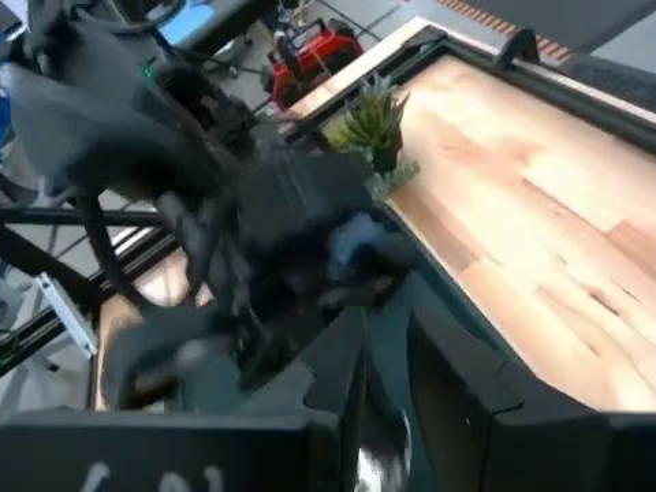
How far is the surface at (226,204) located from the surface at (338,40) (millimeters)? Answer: 2264mm
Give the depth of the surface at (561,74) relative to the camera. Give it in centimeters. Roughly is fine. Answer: 56cm
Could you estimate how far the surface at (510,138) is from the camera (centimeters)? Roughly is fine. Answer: 54cm
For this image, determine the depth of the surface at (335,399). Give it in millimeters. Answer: 62mm
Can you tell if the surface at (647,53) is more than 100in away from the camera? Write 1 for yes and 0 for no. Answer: 0
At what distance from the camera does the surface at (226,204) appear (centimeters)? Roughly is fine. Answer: 23cm
